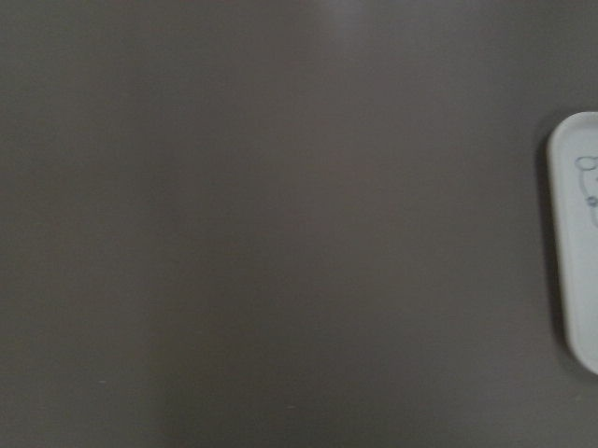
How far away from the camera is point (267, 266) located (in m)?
0.357

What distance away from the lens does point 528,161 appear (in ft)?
1.192

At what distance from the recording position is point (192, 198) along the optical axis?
356 millimetres

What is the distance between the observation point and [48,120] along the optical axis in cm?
35.7

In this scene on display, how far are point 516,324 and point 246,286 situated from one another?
0.222m

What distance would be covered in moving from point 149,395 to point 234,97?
0.251 m

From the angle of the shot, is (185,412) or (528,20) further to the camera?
(528,20)

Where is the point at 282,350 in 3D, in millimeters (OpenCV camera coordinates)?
(-14, 101, 353)

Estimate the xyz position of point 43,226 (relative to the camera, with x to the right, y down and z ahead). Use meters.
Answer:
(-0.208, 0.000, 0.353)

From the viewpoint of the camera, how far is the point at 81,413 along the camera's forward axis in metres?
0.346

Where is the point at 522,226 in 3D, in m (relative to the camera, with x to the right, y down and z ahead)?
(0.185, 0.000, 0.360)

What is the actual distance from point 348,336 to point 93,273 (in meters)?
0.213

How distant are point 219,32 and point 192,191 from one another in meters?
0.136

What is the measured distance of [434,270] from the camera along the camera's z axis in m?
0.358

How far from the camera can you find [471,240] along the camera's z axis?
35.8 cm

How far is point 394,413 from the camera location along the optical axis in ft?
1.146

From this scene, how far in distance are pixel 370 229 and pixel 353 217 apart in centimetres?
1.7

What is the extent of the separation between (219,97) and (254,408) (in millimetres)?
255

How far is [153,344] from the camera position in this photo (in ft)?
1.146
